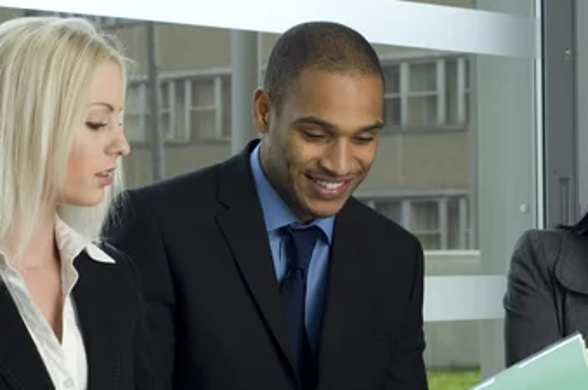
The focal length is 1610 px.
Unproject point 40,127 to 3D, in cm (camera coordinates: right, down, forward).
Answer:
(-33, -9, 213)

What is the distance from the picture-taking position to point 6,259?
2125 mm

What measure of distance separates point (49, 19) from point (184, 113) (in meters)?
2.15

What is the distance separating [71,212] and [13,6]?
1230 millimetres

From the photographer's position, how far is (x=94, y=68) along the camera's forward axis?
219 centimetres

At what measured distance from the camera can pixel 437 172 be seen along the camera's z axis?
4.79m

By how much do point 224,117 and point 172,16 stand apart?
703 millimetres

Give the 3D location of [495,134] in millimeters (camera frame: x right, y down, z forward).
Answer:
(581, -175, 4643)

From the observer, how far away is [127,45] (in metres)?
4.16

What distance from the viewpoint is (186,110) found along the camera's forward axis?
14.4ft

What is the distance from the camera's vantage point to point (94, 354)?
2.18m

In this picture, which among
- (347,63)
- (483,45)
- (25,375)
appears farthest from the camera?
(483,45)

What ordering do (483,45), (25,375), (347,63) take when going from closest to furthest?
(25,375) → (347,63) → (483,45)

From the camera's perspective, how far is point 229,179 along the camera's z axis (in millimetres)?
2671

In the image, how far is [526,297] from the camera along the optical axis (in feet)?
8.93

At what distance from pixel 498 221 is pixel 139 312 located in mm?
2449

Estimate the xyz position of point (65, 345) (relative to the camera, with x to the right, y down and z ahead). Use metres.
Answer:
(-0.31, 0.20, 2.16)

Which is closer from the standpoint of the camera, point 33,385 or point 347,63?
point 33,385

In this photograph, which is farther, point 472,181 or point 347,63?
point 472,181

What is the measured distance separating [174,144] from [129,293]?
7.19ft

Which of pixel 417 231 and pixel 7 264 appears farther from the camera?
pixel 417 231

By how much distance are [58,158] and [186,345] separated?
0.53 m

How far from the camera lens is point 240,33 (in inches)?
168
